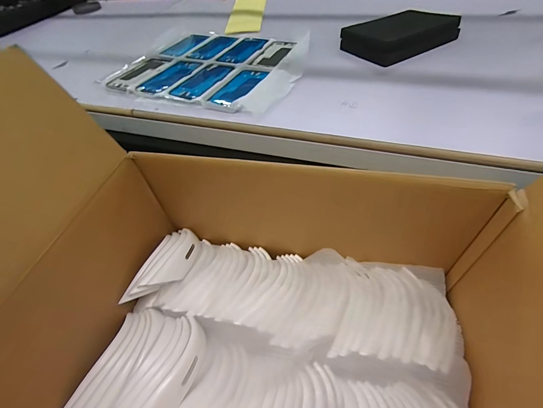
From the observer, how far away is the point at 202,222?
0.647m

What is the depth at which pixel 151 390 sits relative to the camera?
1.310 ft

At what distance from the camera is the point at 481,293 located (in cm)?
42.3

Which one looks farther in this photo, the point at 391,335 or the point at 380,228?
the point at 380,228

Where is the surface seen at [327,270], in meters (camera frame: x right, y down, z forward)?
(0.114, 0.136, 0.572)

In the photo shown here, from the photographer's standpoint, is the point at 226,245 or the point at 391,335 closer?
the point at 391,335

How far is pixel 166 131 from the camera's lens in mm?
616

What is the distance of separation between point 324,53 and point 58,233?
646mm

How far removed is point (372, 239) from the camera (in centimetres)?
66.0

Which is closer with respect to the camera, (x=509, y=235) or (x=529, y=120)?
(x=509, y=235)

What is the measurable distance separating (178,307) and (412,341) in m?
0.413

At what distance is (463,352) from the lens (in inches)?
17.57

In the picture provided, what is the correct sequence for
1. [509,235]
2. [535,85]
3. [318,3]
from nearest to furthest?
[509,235] < [535,85] < [318,3]

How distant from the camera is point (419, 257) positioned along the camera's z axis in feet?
2.019

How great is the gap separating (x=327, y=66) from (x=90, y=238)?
0.599 m

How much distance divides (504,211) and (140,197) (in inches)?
24.01

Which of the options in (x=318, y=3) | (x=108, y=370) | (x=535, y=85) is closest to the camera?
(x=108, y=370)

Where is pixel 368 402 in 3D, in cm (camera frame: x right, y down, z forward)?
(14.4, 29.6, 41.4)

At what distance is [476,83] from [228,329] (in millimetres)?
711

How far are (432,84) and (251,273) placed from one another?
0.583 m

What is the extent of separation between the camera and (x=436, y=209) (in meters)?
0.594

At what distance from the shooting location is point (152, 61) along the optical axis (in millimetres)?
738

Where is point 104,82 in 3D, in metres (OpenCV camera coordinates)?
(-0.401, -0.292, 0.666)
